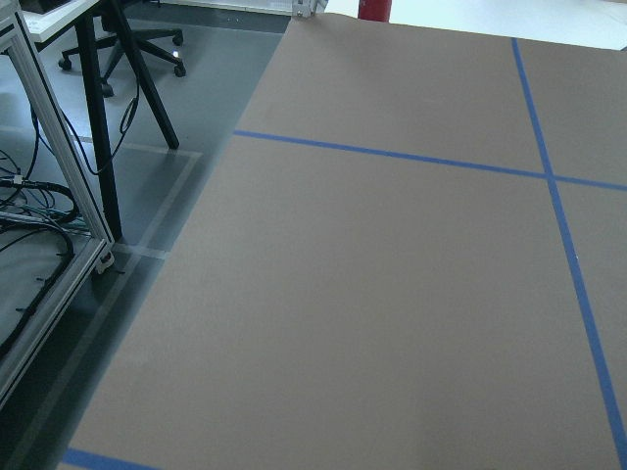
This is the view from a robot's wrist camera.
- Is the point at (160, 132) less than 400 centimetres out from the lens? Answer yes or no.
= Yes.
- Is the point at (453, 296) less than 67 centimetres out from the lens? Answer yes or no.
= Yes.
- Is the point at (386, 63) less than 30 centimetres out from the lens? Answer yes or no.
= No.
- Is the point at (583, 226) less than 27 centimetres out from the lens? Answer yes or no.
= No.
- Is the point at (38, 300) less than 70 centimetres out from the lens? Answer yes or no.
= No.
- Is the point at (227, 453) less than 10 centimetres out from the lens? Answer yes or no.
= No.
